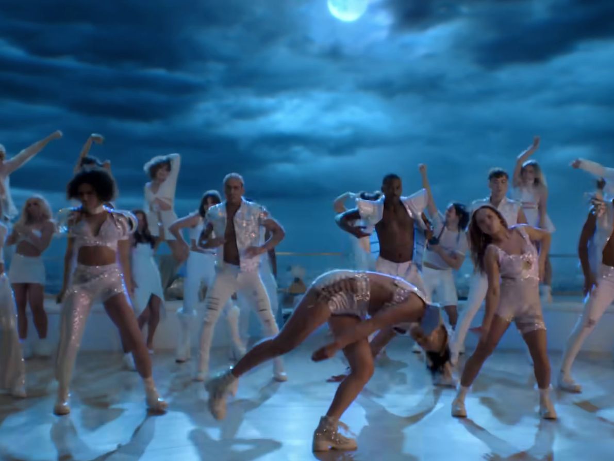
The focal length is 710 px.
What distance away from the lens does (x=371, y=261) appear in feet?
23.5

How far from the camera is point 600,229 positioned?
5.43 meters

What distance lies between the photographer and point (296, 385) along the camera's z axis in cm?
576

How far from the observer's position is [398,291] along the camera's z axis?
3.68m

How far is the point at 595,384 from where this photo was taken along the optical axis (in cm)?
578

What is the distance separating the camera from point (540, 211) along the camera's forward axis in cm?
767

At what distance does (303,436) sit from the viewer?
4164mm

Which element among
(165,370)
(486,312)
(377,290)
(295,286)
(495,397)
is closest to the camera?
(377,290)

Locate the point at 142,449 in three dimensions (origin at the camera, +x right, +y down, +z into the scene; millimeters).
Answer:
(-890, 1185, 3875)

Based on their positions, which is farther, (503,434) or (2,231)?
(2,231)

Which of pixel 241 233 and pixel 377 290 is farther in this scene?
pixel 241 233

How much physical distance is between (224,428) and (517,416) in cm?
192

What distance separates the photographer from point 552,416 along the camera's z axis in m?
4.57

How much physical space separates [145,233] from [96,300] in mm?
2188

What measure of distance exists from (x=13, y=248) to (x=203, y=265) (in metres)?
1.83

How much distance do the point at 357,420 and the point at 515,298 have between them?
4.21 feet

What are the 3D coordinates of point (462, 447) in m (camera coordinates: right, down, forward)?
(0.86, 1.19, 3.92)

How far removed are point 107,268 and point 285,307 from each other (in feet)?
12.2

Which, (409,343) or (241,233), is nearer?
(241,233)

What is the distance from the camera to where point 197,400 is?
514cm

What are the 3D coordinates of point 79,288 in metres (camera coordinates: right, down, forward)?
(-1.48, 0.38, 4.68)

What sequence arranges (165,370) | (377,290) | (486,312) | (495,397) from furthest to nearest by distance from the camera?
(165,370)
(495,397)
(486,312)
(377,290)

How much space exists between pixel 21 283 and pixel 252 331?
108 inches
